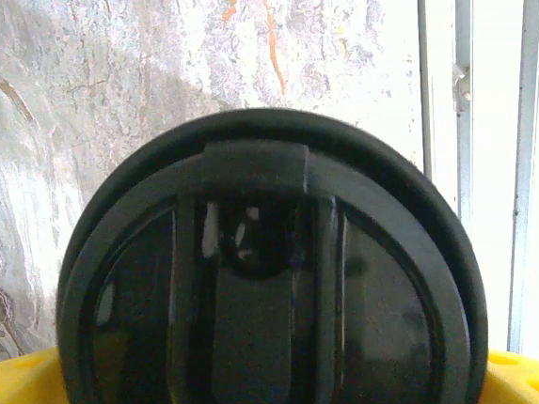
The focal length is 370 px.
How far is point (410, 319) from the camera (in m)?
0.068
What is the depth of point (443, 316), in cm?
6.5
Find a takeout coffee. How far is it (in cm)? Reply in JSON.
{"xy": [269, 301], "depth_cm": 6.7}
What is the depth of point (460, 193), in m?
0.190
